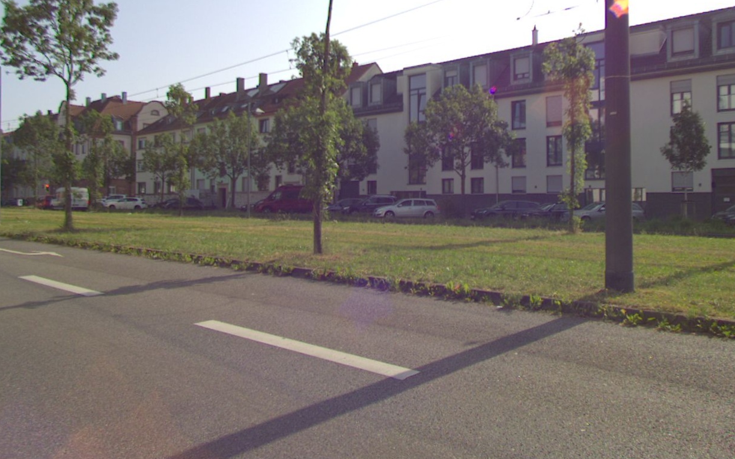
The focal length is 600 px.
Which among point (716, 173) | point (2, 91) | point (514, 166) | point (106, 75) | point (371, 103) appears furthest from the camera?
point (371, 103)

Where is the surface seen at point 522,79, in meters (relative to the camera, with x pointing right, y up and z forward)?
(11.86, 11.13, 44.50)

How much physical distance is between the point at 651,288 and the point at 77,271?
409 inches

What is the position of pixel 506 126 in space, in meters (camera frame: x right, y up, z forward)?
(8.90, 6.39, 37.46)

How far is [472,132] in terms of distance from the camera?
34.9 metres

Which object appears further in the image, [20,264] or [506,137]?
[506,137]

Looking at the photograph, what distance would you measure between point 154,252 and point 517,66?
120 feet

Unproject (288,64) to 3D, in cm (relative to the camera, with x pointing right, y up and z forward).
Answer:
(-371, 757, 2806)

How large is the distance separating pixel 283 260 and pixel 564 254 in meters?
6.29

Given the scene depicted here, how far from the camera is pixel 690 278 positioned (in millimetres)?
8830

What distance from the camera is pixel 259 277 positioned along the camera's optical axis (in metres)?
10.7

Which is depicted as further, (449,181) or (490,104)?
(449,181)

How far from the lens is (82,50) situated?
764 inches

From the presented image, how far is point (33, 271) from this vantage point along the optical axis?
12.3 metres

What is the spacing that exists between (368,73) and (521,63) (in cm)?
2080

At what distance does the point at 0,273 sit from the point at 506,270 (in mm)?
9627

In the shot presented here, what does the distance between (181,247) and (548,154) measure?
3365cm

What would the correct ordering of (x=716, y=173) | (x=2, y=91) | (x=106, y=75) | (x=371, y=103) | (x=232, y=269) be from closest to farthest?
(x=232, y=269)
(x=106, y=75)
(x=2, y=91)
(x=716, y=173)
(x=371, y=103)

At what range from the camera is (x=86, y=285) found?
10.4m

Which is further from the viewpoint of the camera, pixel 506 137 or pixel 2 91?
pixel 506 137

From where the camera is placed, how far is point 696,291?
770cm

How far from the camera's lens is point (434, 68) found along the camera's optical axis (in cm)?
5014

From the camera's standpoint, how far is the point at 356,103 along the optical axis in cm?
5701
